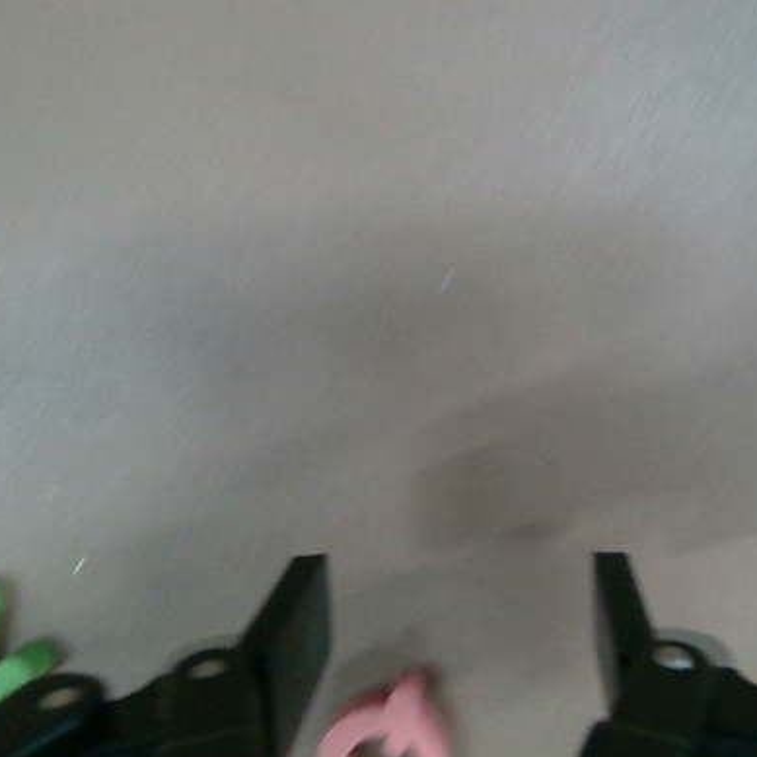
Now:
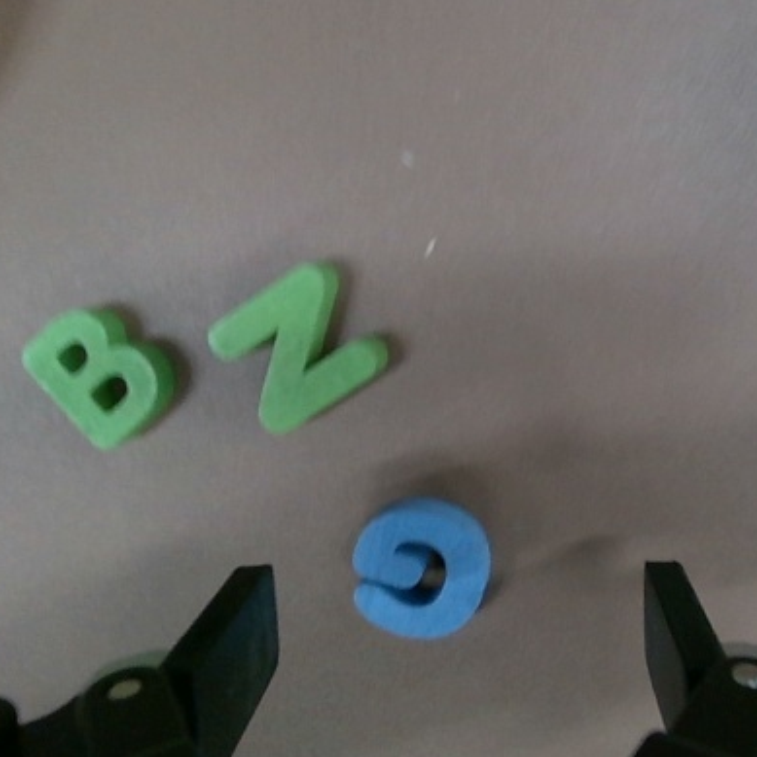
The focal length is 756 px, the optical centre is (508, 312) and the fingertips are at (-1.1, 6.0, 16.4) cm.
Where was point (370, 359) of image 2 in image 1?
[23, 670]
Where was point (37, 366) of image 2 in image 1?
out of view
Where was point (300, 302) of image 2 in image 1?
out of view
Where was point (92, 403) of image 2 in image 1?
out of view
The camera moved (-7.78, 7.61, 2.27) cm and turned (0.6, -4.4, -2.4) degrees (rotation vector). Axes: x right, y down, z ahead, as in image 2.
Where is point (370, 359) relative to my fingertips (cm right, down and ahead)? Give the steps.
Same point in image 1: (23, 670)
Lens distortion: small
Without the rotation = (23, 670) rotated by (-0.6, 4.4, 2.4) degrees = (85, 645)
Parallax in y = 645 - 359 = 286 px
Pixels from centre = 645 - 312 = 333 px
Depth = (focal length * move down - pixels from centre * move ahead) / parallax = (756 * 7.61 - 333 * 2.27) / 286 = (5753.16 - 755.91) / 286 = 4997.25 / 286 = 17.5 cm
Right of the camera = (x - centre x) * depth / focal length = (370 - 508) * 17.5 / 756 = -3.2 cm
Down from the camera = (y - centre y) * depth / focal length = (359 - 312) * 17.5 / 756 = 1.1 cm
From the fingertips = (right, down, depth) - fingertips = (-3.2, 1.1, 17.5) - (-1.1, 6.0, 16.4) = (-2.1, -4.9, 1.1) cm
Between the fingers? no
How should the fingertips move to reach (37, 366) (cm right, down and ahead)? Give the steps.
Same point in image 1: out of view, so can't triangulate
Estimated depth ≈ 18.0 cm
Right of the camera = (x - centre x) * depth / focal length = (37 - 508) * 18.0 / 756 = -11.2 cm
Down from the camera = (y - centre y) * depth / focal length = (366 - 312) * 18.0 / 756 = 1.3 cm
From the fingertips = (right, down, depth) - fingertips = (-11.2, 1.3, 18.0) - (-1.1, 6.0, 16.4) = (-10.1, -4.7, 1.6) cm
Between the fingers? no
